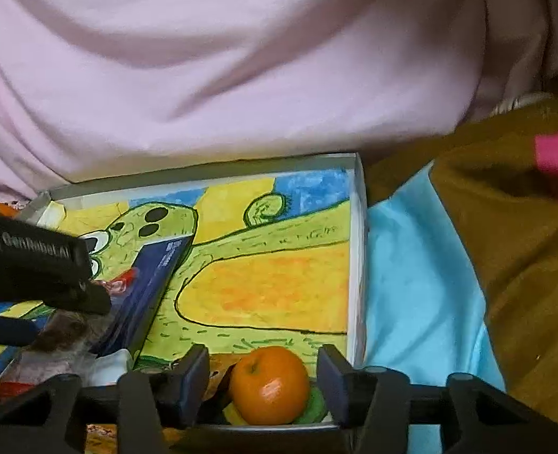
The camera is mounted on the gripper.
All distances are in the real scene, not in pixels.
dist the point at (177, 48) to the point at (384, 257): 10.4 inches
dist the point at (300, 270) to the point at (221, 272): 2.2 inches
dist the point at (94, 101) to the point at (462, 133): 13.2 inches
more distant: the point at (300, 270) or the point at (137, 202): the point at (137, 202)
